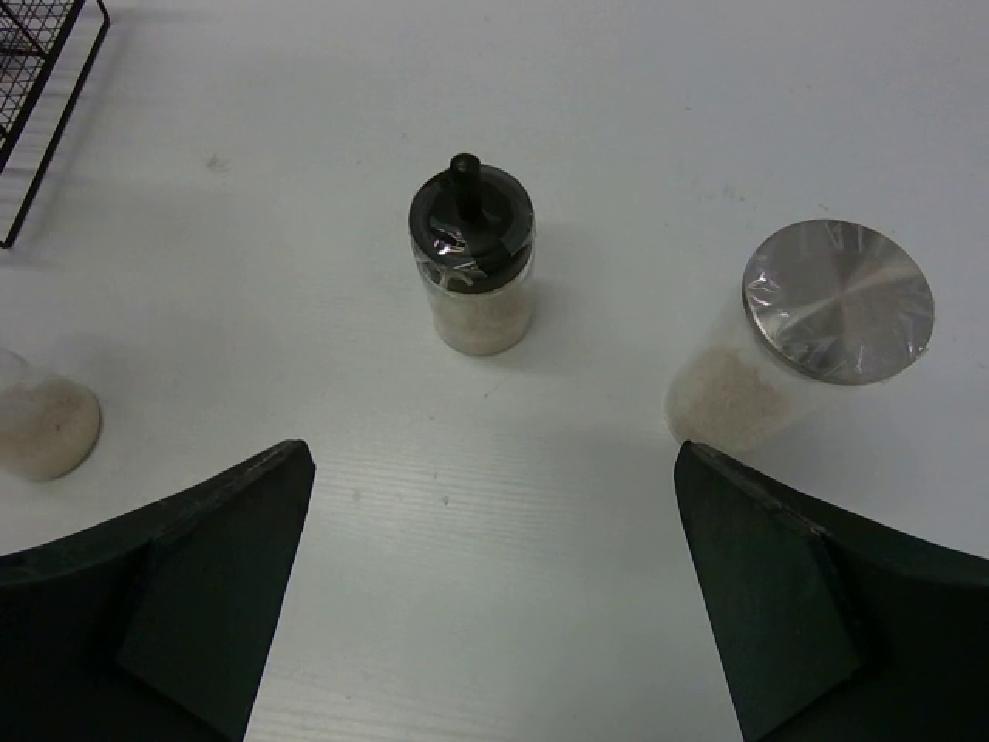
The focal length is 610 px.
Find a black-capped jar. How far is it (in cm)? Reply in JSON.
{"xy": [475, 266], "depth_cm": 28.6}
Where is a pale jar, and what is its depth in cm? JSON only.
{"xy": [42, 415], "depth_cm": 33.6}
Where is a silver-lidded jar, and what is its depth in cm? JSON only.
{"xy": [821, 333], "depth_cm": 21.9}
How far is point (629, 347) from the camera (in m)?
0.383
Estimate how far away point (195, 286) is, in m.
0.412
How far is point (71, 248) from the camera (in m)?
0.428
